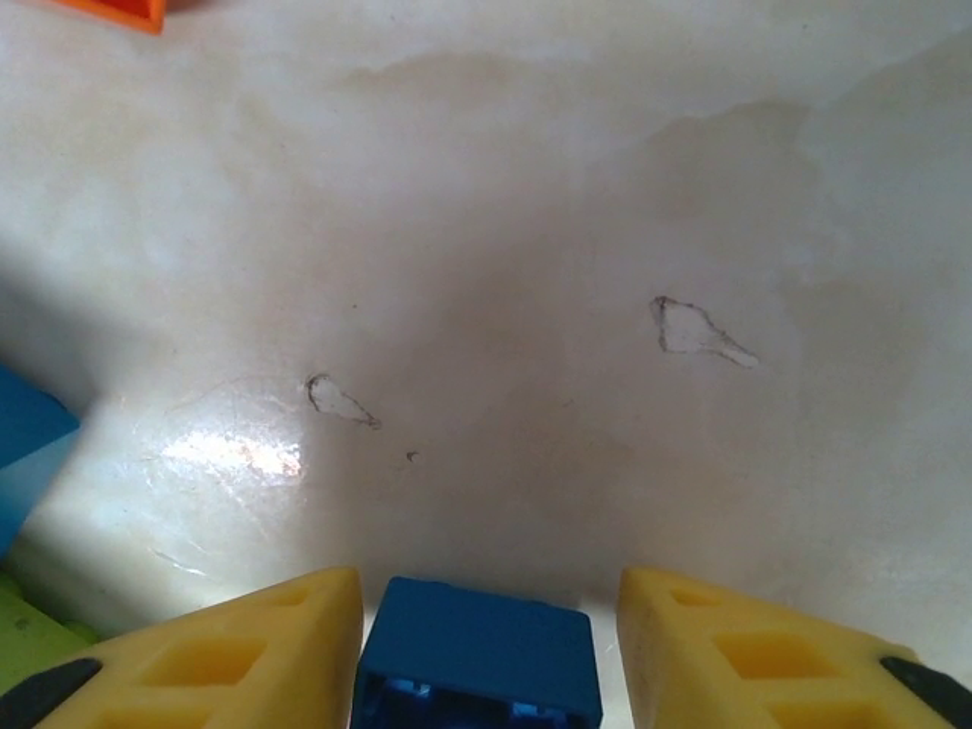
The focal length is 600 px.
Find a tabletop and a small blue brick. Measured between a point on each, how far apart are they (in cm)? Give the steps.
Tabletop: pixel (501, 304), depth ≈ 8.3 cm
Small blue brick: pixel (474, 665), depth ≈ 8.0 cm
Offset in the image plane ≈ 4.9 cm
Depth offset = 8.3 − 8.0 = 0.3 cm
Distance = √(offset in the image plane² + depth offset²) = √(4.9² + 0.3²) = 4.9 cm
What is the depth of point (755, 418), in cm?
8.5
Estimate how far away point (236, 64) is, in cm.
7.7
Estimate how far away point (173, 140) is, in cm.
8.0
